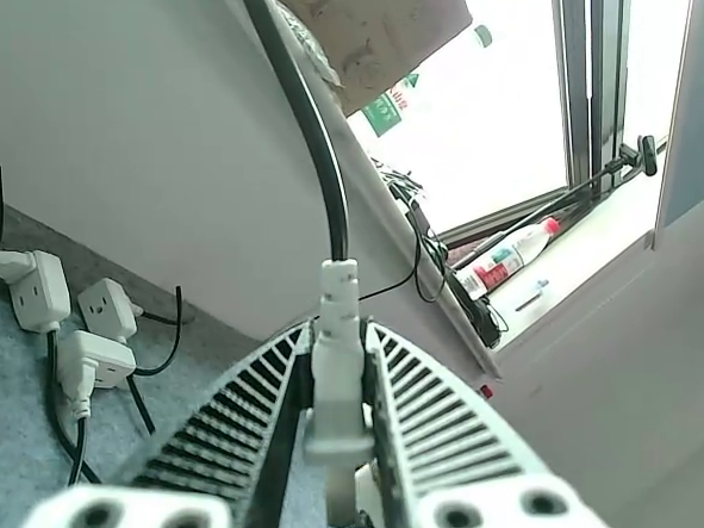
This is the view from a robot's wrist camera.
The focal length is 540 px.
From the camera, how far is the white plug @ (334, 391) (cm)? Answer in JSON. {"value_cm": 11.7}
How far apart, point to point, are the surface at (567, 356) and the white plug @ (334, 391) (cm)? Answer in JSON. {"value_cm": 188.2}
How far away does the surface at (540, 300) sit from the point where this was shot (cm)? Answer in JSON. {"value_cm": 157.7}
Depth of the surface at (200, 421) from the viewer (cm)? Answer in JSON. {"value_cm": 9.6}
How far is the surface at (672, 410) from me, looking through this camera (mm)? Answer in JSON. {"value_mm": 2259}
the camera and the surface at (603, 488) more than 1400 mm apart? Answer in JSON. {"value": true}
